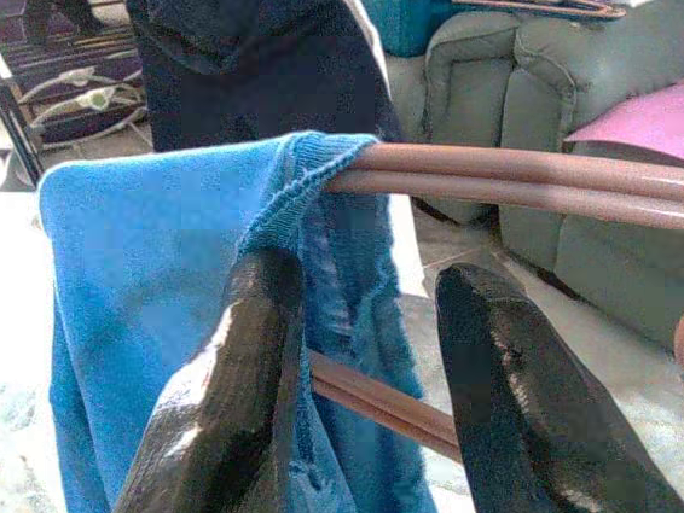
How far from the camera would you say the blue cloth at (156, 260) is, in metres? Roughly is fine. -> about 0.13 m
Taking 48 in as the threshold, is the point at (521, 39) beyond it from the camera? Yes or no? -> no
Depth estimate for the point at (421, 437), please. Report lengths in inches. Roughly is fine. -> about 5 in
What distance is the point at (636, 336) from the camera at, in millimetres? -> about 1023 mm
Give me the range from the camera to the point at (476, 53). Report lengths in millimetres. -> about 1039 mm
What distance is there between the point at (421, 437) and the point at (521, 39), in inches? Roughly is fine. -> about 40 in
